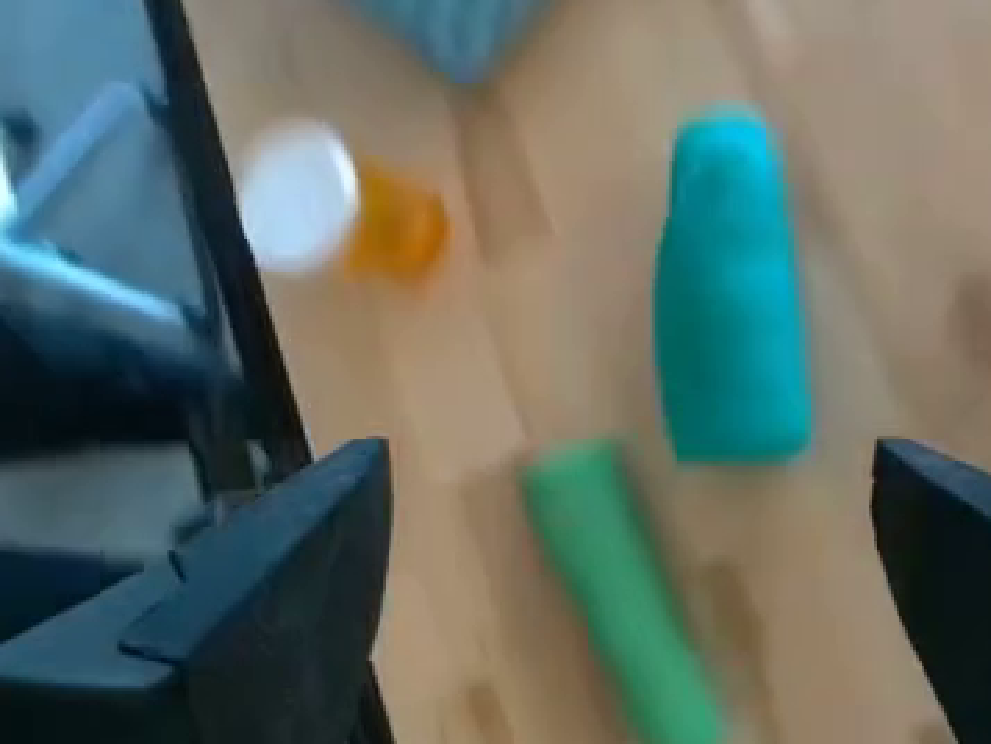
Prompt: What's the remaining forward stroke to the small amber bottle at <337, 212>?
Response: About 19.2 cm.

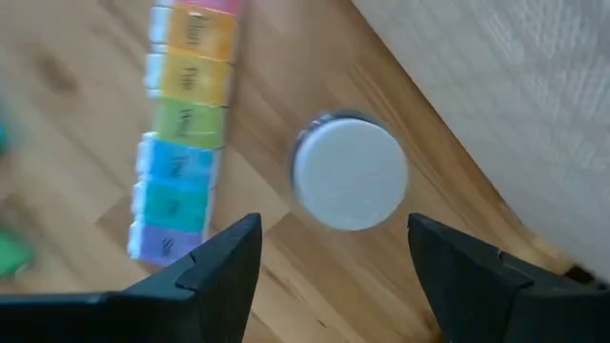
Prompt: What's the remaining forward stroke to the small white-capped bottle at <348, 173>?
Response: About 3.5 cm.

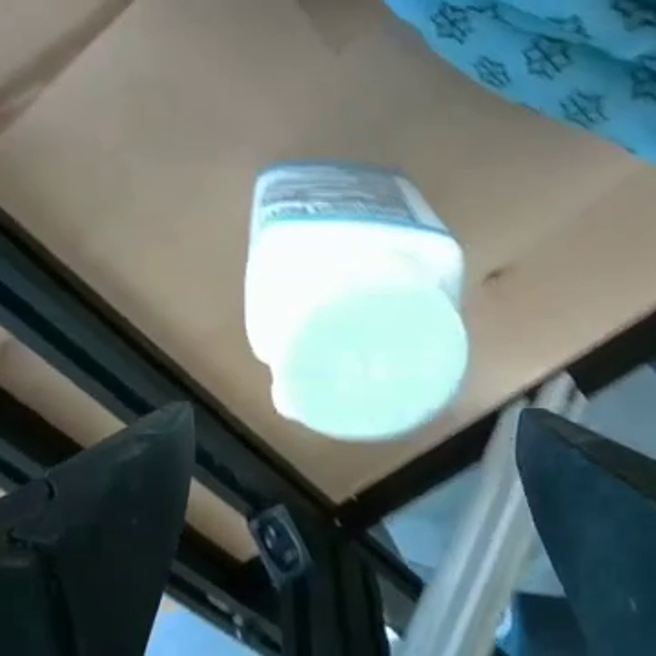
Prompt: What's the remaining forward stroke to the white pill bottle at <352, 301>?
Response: About 0.9 cm.

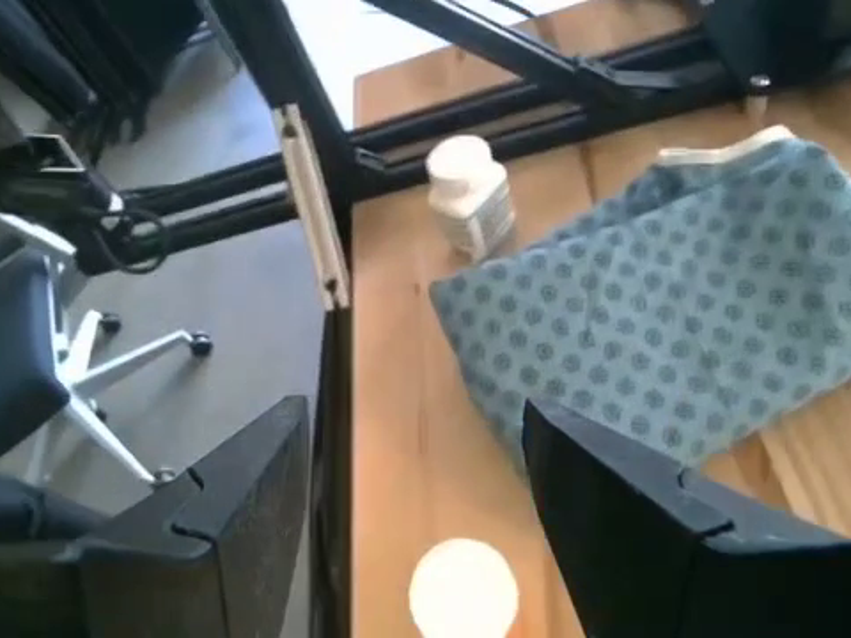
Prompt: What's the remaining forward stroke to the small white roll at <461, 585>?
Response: About 9.5 cm.

